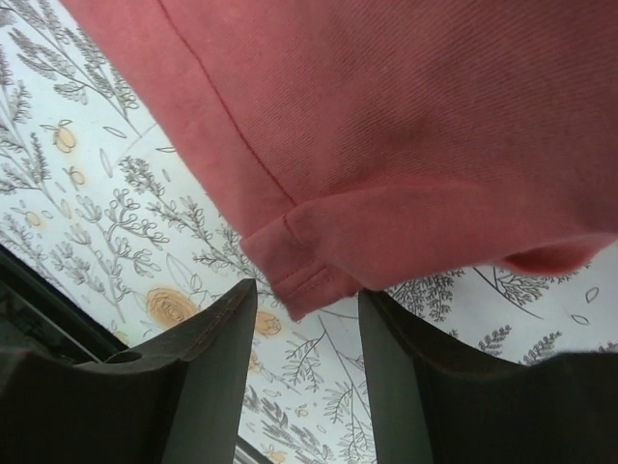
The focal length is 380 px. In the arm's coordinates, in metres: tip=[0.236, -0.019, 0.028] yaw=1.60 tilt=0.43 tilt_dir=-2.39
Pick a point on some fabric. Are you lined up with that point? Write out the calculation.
Fabric: pixel (346, 130)
Where the gripper would land: (305, 285)
Error right in the picture ≈ 0.017 m
Error up in the picture ≈ 0.069 m
Picture right, in the arm's axes = (cos(yaw), sin(yaw)) = (cos(1.60), sin(1.60)) = (-0.029, 1.000)
Picture up, in the arm's axes = (-sin(yaw), cos(yaw)) = (-1.000, -0.029)
Move = error right · picture right + error up · picture up = 0.017 · (-0.029, 1.000) + 0.069 · (-1.000, -0.029) = (-0.069, 0.015) m
Goal = tip + move = (0.236, -0.019) + (-0.069, 0.015) = (0.167, -0.004) m
Distance to move = √((-0.069)² + 0.015²) = 0.071 m
Lined up (within 0.02 m)? 0.071 ≥ 0.02, so no
